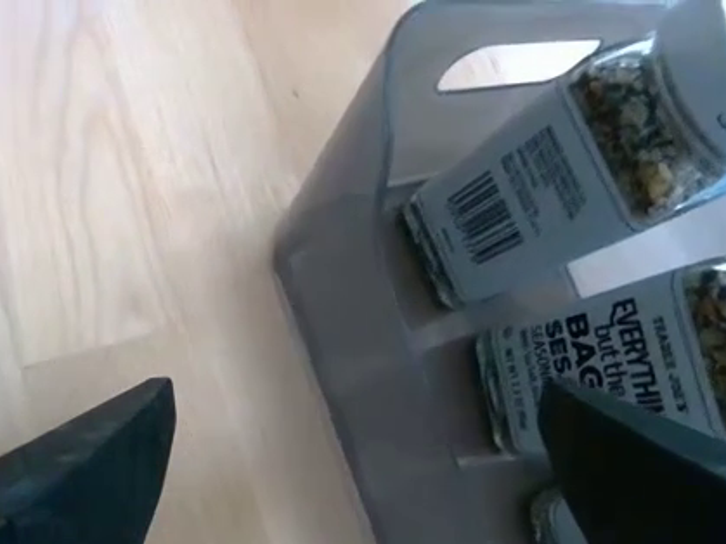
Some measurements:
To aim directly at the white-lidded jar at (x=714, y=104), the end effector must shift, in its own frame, up.
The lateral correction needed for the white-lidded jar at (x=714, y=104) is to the right.
